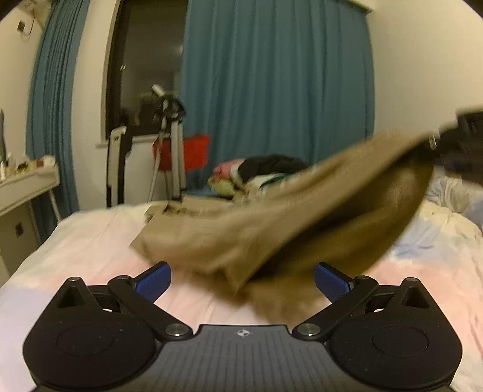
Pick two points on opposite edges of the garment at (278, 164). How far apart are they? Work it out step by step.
Physical size ≈ 40.6 cm
Opposite edges: (238, 172), (301, 160)
Apparent size = √((301 − 238)² + (172 − 160)²) = 64 px
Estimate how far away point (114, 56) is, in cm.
133.7
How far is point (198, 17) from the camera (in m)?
1.210
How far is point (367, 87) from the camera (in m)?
1.642
